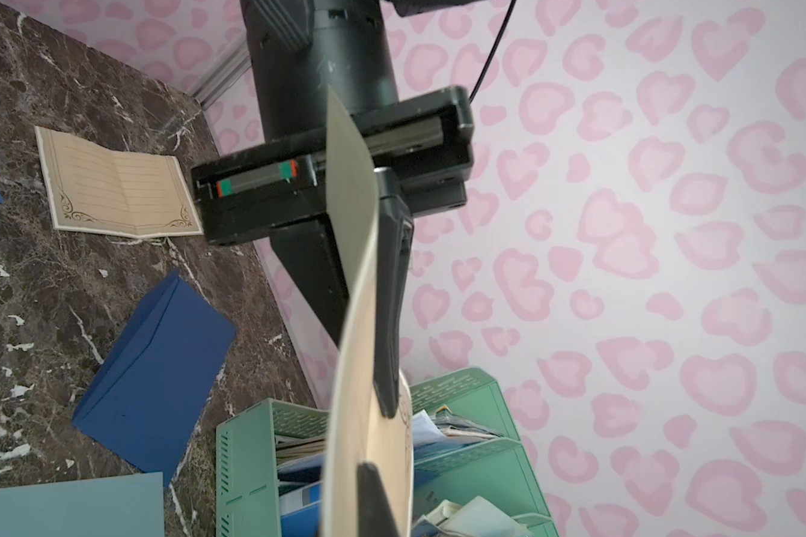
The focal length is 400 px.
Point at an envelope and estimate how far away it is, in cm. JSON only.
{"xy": [142, 405], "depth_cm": 42.2}
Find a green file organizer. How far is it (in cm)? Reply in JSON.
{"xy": [486, 470], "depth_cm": 53.0}
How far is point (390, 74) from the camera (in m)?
0.159
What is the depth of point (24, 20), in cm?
53.6
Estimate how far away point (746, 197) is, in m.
0.482
